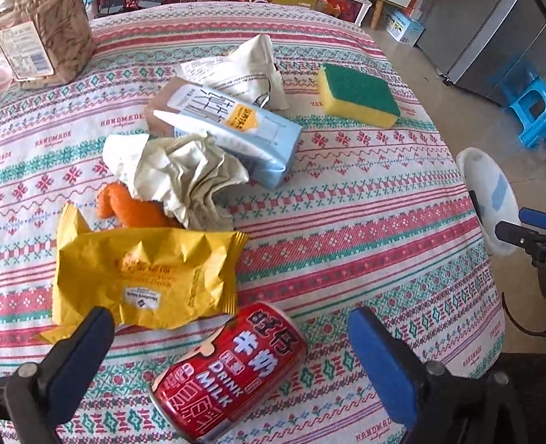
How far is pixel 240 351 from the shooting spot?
0.432 ft

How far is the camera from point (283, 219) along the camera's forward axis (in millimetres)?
221

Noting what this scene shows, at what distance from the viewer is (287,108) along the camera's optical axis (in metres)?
0.269

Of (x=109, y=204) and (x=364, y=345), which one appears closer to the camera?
(x=364, y=345)

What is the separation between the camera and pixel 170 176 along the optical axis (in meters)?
0.162

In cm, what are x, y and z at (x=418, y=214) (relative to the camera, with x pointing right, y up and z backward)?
(15.3, 0.8, -26.4)

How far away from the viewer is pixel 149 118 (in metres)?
0.193

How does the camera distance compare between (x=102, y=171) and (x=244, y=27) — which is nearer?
(x=102, y=171)

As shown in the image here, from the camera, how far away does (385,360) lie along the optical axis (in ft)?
0.267

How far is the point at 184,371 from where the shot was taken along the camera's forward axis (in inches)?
4.89

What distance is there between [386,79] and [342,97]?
17.0 cm

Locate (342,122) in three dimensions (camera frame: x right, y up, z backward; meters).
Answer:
(0.077, 0.107, -0.283)

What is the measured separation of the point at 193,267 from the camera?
0.161 m

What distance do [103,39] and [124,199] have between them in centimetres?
26.2

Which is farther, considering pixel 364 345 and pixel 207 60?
pixel 207 60

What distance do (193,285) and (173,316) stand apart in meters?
0.023

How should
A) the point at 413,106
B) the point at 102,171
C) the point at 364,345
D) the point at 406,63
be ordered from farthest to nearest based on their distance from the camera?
the point at 406,63, the point at 413,106, the point at 102,171, the point at 364,345

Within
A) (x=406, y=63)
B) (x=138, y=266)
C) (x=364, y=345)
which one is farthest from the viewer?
(x=406, y=63)

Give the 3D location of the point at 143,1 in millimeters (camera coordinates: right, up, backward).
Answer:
(-396, 759, -648)

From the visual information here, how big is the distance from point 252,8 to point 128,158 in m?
0.357

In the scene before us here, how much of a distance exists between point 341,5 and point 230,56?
1.174 m

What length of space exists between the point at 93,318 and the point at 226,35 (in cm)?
34.9

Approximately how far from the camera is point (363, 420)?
17.2 centimetres
